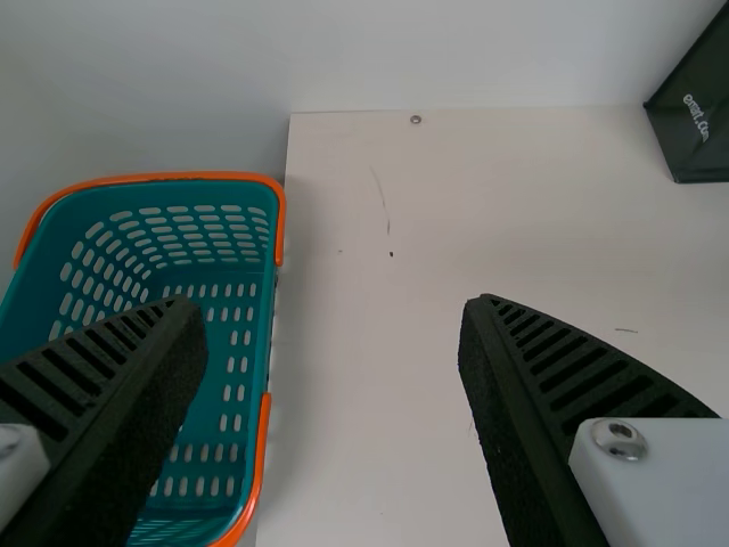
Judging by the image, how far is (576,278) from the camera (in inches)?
19.14

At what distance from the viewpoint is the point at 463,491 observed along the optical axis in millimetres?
396

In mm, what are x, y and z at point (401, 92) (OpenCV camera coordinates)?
(49, -229, 584)

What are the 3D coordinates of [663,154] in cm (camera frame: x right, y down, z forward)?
(38.0, -14.2, 56.0)

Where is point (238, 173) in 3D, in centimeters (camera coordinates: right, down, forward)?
(-14.7, -10.8, 51.9)

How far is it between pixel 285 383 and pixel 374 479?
124mm

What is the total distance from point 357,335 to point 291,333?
70 millimetres

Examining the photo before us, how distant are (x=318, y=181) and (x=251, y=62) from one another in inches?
6.57

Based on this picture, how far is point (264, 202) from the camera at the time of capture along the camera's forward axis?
1.708 ft

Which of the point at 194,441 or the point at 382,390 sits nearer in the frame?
the point at 382,390

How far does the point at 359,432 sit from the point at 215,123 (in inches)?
18.29

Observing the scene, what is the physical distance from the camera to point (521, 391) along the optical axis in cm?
8.5

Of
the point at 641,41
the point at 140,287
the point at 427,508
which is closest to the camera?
the point at 427,508

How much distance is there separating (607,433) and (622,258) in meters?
0.500

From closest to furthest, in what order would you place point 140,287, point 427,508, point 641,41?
point 427,508, point 641,41, point 140,287

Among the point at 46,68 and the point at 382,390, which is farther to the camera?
the point at 46,68

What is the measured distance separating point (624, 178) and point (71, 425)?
61.5 cm

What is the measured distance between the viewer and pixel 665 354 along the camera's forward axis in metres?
0.445

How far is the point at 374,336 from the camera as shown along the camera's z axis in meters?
0.465

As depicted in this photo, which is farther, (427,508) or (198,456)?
(198,456)

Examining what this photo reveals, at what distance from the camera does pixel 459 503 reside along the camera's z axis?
0.392 meters

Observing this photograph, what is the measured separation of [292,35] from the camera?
51.3 centimetres

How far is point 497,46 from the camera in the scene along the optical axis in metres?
0.525
